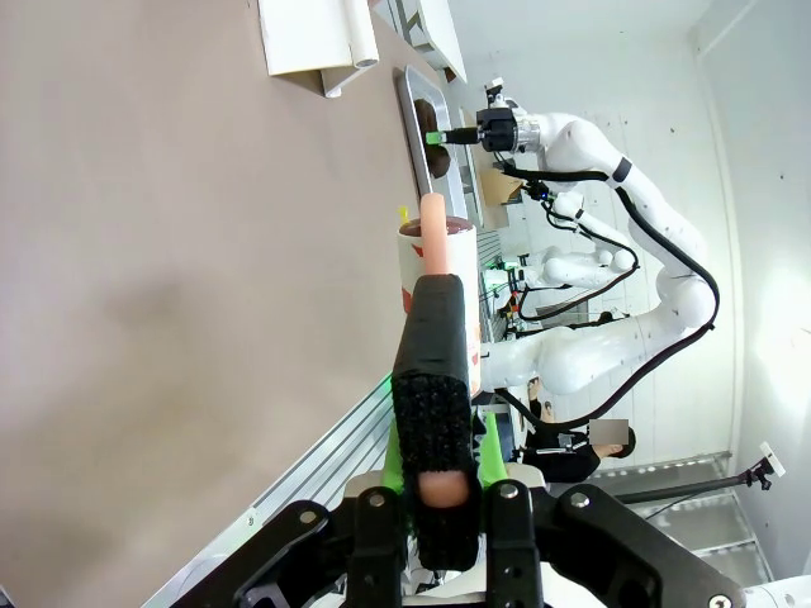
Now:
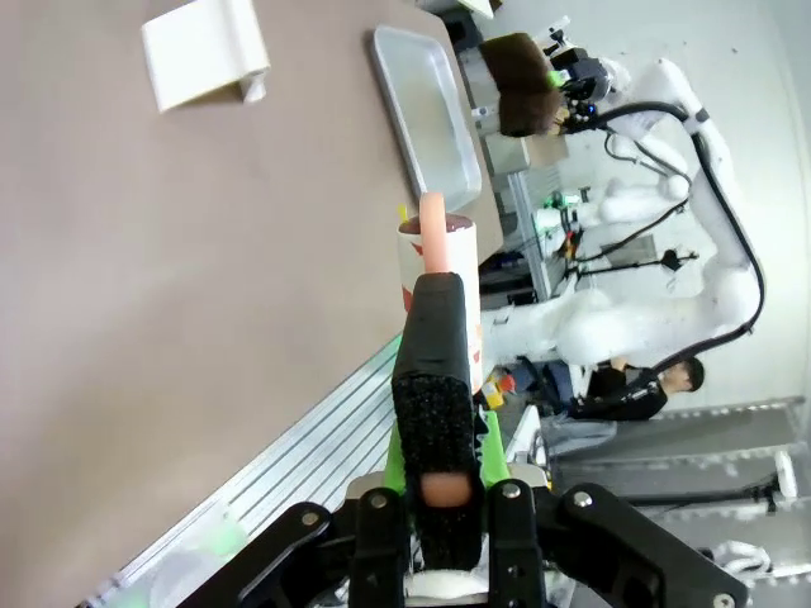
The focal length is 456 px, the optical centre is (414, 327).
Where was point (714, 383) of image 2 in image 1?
[640, 444]
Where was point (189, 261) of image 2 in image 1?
[281, 223]
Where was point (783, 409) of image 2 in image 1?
[710, 464]
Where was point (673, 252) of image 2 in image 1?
[609, 314]
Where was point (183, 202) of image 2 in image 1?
[279, 165]
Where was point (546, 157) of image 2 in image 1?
[495, 221]
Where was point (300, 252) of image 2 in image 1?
[357, 247]
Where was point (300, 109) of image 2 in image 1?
[357, 118]
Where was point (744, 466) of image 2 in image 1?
[675, 518]
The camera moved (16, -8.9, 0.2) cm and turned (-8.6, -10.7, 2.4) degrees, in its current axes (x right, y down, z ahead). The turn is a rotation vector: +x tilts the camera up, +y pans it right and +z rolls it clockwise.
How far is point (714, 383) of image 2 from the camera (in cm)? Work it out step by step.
In image 1: (640, 444)
Lens distortion: too large to triangulate
Depth by eye ≈ 374.3 cm
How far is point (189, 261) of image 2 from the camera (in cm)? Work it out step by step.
In image 1: (281, 223)
Lens distortion: too large to triangulate
Depth by eye ≈ 39.3 cm
